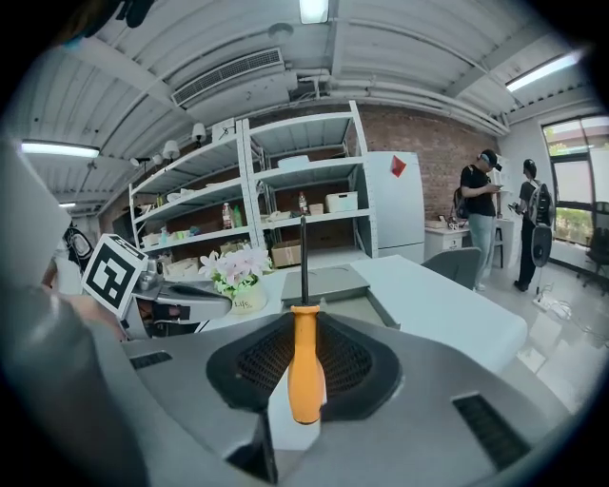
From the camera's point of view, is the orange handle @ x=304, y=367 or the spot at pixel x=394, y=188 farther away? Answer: spot at pixel x=394, y=188
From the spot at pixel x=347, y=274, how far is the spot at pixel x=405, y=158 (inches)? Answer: 49.8
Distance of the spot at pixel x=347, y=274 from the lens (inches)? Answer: 17.3
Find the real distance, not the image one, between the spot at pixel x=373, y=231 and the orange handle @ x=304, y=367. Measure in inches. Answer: 45.5
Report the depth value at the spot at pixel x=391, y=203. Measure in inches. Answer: 43.7
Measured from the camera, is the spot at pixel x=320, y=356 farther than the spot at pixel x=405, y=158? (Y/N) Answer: N
